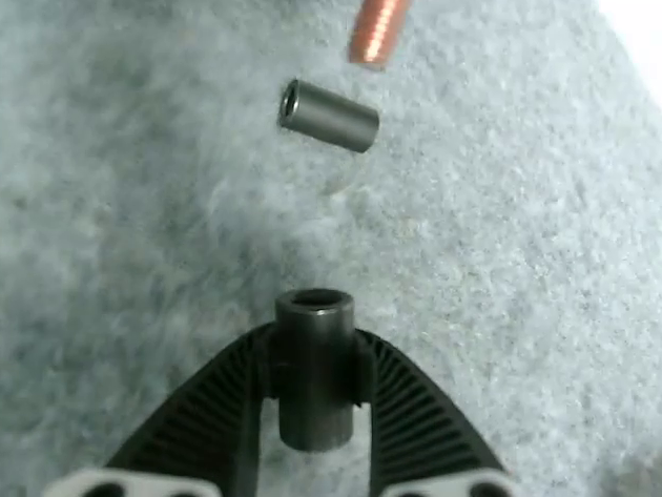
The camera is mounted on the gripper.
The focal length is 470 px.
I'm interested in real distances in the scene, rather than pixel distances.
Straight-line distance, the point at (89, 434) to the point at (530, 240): 18.4 cm.
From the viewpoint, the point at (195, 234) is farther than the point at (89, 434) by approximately 2.8 cm.
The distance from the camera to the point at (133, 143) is 13.8 cm.
